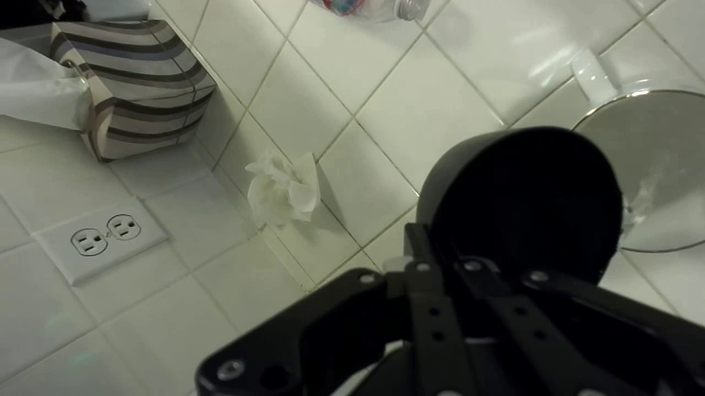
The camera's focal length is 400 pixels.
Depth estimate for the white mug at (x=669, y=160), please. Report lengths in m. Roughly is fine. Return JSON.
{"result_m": 0.22}
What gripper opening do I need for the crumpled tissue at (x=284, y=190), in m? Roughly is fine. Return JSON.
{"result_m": 0.08}
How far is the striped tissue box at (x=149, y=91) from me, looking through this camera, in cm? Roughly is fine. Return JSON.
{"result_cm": 44}
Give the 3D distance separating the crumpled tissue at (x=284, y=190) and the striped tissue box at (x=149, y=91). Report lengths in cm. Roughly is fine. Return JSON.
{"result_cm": 18}
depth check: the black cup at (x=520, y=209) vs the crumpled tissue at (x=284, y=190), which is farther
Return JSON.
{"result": "crumpled tissue"}
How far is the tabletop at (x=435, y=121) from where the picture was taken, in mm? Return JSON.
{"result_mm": 377}
